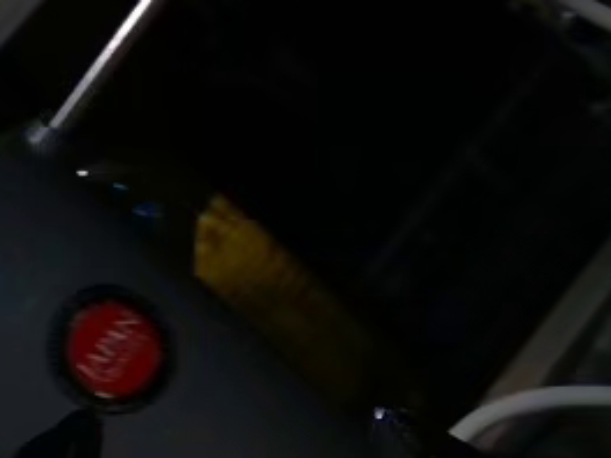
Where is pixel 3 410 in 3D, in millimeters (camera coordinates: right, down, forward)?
(-114, 69, 340)

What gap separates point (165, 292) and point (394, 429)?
0.269 metres

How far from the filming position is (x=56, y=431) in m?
0.092

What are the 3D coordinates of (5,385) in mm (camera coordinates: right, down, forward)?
(-112, 59, 338)

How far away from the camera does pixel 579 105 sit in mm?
625

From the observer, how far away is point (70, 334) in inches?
13.39

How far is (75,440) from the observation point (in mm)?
91

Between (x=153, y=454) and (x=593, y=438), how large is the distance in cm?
22.9

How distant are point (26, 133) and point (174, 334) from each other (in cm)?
9.9

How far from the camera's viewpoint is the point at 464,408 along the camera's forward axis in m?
0.497

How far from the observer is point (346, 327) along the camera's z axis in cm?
52.5

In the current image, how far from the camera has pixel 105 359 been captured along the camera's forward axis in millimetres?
343

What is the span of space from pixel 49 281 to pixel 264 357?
9.3 centimetres

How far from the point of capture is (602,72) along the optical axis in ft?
1.954

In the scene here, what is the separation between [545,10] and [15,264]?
1.159ft

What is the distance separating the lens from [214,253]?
20.07 inches

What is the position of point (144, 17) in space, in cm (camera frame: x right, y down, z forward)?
(-6.5, -8.4, 37.8)
